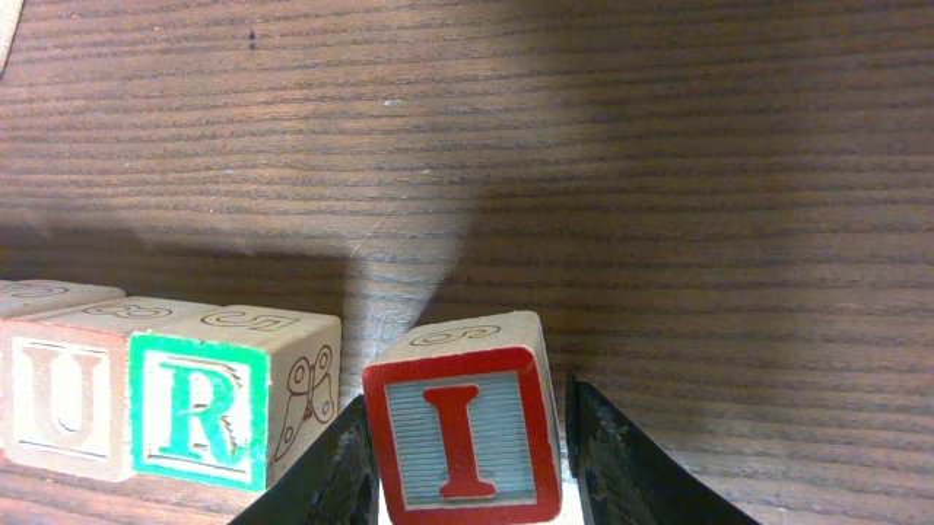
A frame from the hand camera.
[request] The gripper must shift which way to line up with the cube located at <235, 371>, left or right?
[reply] Left.
